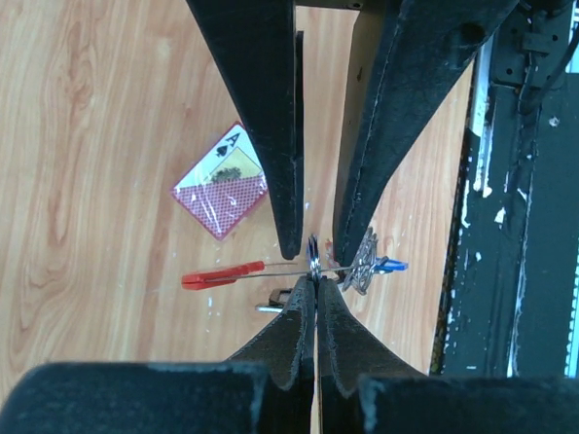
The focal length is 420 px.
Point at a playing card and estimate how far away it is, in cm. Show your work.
Location: (220, 190)
Endpoints: (203, 157), (253, 207)
Span in the image = sqrt((253 - 203)**2 + (207 - 157)**2) = 71 px
Real span ~ 6.3 cm
Distance from the camera = focal length * real span / span in the image = 420 * 6.3 / 71 = 37.3 cm
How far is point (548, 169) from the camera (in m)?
0.402
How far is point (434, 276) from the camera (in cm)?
39.6
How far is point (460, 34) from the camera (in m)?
0.077
